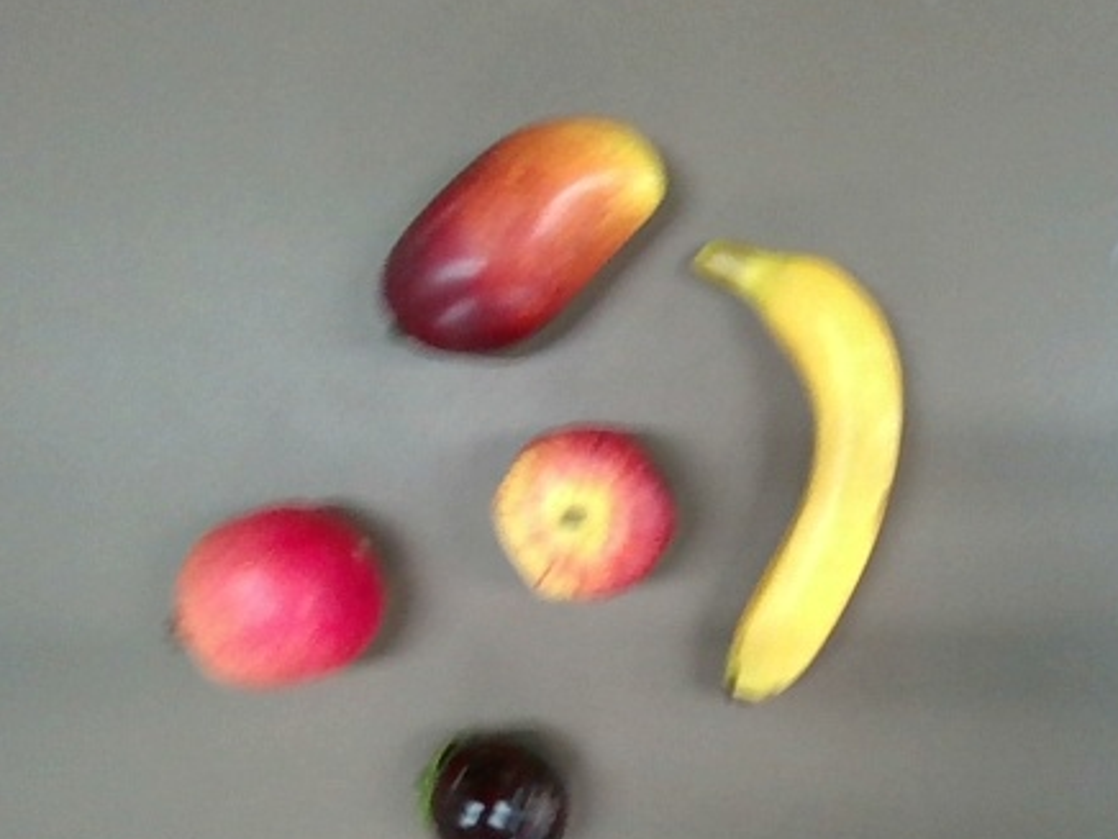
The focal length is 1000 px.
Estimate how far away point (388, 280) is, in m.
0.385
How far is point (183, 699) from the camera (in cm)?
45.7
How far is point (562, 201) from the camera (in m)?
0.372
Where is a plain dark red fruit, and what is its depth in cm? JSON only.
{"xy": [496, 801], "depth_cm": 40.8}
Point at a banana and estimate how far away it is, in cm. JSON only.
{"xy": [816, 311], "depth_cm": 39.2}
